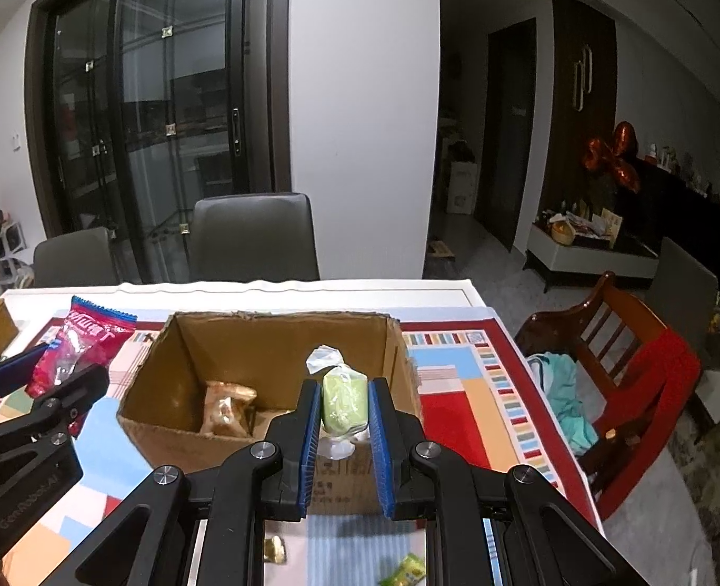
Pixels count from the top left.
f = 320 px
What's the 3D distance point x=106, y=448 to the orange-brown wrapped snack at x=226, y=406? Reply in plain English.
The direct distance between point x=106, y=448 and the orange-brown wrapped snack at x=226, y=406 works out to 20.2 cm.
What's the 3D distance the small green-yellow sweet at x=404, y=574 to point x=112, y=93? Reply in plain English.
The direct distance between the small green-yellow sweet at x=404, y=574 and point x=112, y=93 works out to 193.9 cm.
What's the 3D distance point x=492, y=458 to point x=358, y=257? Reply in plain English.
The direct distance between point x=492, y=458 and point x=358, y=257 works out to 122.6 cm.
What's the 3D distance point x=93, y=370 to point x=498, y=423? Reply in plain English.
The direct distance between point x=93, y=370 and point x=498, y=423 works out to 42.7 cm.
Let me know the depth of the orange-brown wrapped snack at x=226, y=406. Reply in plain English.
The camera is separated from the orange-brown wrapped snack at x=226, y=406 by 32.3 cm.
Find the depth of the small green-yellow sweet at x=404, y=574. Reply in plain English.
The small green-yellow sweet at x=404, y=574 has a depth from the camera of 20.8 cm.
